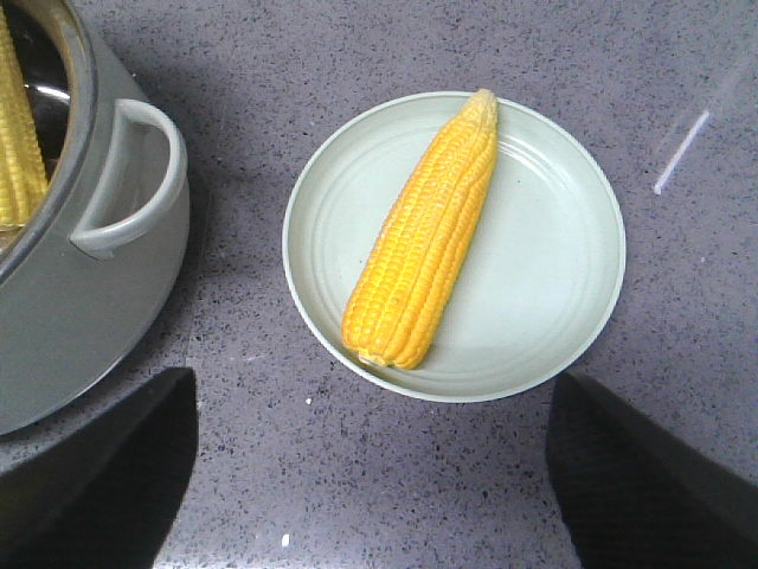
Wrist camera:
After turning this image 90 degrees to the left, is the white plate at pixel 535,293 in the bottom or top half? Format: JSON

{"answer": "top"}

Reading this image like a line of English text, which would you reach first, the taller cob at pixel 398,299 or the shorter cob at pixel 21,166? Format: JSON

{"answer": "the shorter cob"}

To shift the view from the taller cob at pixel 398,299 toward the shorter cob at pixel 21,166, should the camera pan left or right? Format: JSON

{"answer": "left"}

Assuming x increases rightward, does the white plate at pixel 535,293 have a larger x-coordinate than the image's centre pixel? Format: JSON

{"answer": "yes"}

